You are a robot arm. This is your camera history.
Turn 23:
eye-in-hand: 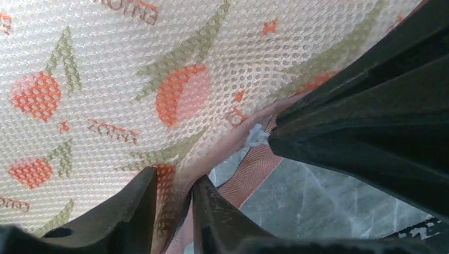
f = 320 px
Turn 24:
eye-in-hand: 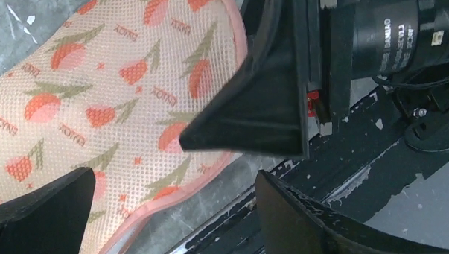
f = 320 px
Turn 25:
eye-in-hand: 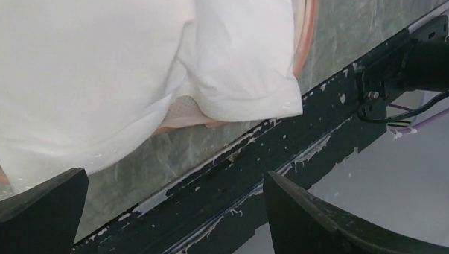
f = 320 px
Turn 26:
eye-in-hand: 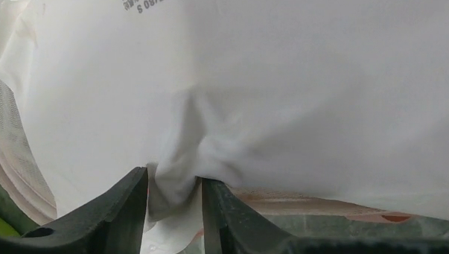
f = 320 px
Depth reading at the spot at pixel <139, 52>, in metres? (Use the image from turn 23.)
0.120
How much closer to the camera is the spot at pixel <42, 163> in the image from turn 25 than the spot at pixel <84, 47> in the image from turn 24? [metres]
0.057
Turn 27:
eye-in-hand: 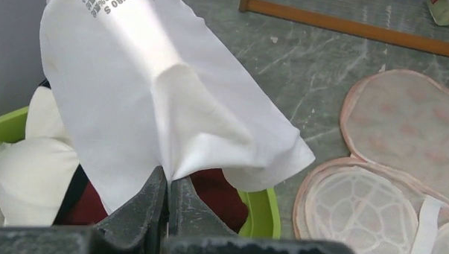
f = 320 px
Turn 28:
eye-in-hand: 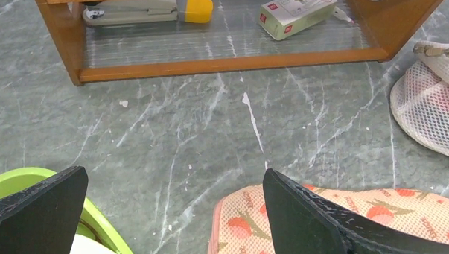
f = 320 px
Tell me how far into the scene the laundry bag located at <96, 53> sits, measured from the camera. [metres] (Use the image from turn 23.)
0.118
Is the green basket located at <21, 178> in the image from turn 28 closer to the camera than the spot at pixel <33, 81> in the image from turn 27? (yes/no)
Yes.
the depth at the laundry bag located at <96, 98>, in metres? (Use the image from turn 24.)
0.230
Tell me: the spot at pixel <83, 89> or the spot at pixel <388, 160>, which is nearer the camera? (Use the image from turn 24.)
spot at pixel <83, 89>
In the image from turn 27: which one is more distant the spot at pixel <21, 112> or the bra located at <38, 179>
spot at pixel <21, 112>
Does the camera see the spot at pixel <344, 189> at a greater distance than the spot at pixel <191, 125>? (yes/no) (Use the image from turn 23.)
Yes.
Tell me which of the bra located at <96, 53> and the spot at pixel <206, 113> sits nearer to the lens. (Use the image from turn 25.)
bra located at <96, 53>
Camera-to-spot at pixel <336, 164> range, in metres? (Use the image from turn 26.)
0.131
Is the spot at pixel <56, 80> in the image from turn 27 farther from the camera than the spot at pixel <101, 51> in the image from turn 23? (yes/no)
Yes.
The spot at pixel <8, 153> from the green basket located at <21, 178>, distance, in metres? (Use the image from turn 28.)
0.118
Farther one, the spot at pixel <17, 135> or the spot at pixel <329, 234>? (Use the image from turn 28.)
spot at pixel <17, 135>
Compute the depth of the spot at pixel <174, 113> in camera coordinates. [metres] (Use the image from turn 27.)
0.130
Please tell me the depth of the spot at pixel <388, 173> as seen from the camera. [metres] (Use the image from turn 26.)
0.132
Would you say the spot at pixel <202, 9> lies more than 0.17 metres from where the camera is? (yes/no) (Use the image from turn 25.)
Yes.
